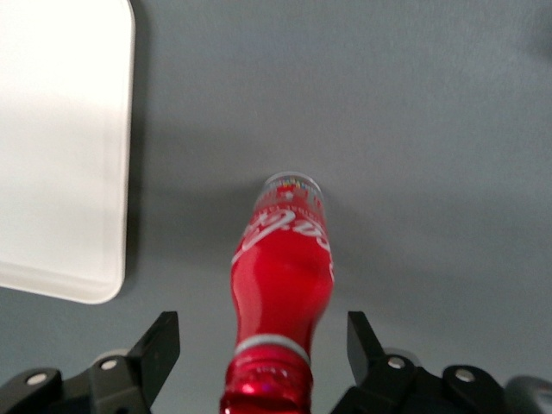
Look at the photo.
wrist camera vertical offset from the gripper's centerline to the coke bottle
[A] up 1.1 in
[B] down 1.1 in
A
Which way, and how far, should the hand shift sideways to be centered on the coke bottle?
Right 0.4 in
